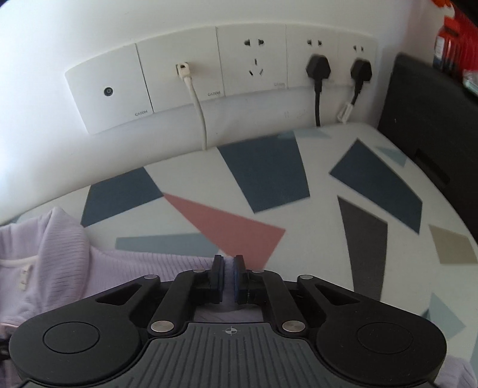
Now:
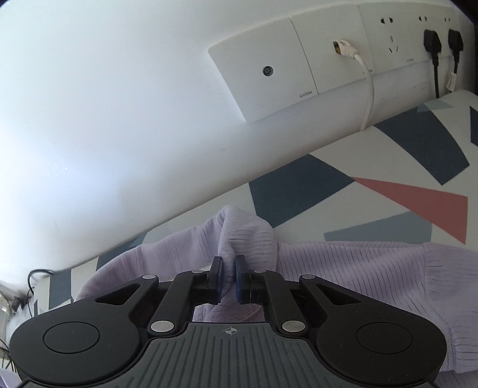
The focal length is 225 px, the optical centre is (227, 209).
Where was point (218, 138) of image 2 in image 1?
[66, 147]
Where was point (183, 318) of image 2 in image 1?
on the gripper
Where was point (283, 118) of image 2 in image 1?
[119, 134]
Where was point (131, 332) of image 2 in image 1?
on the gripper
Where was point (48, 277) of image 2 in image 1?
out of view
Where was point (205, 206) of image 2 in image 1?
[53, 203]
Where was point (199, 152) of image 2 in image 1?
[52, 157]
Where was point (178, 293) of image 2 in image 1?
on the gripper
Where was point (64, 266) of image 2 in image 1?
out of view
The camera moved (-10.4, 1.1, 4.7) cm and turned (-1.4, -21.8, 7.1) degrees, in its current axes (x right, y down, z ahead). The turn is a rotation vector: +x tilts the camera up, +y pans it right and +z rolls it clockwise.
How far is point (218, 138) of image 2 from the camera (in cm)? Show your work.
Match in image 1: (66, 147)
Lens distortion: too large to triangulate
Depth by eye ≈ 23.2 cm
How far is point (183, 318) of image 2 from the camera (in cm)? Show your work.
Match in image 1: it moves with the camera, so can't triangulate
Depth by eye ≈ 6.3 cm
